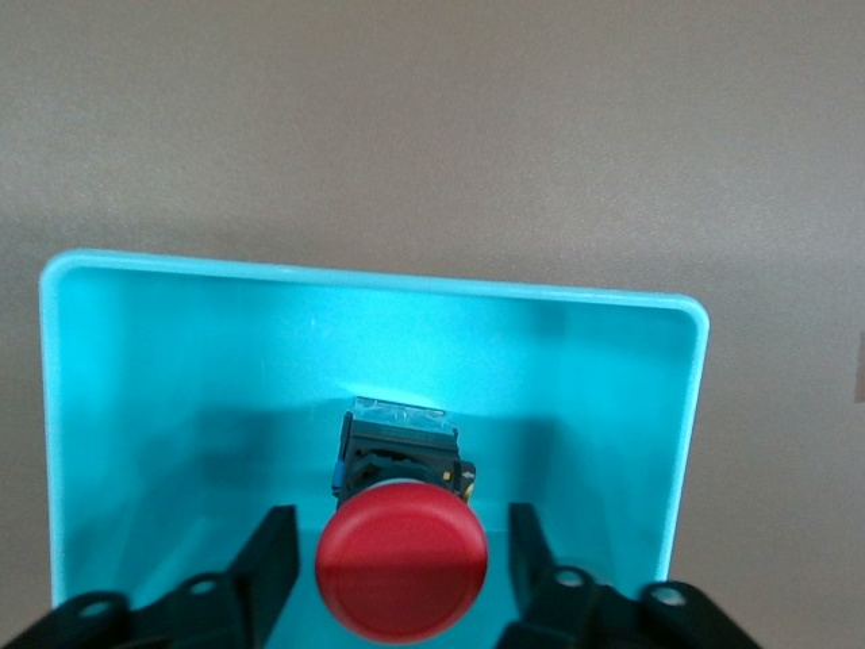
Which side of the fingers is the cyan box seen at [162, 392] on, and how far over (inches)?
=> left 2.7 inches
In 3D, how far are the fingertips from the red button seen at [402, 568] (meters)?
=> 0.053 meters
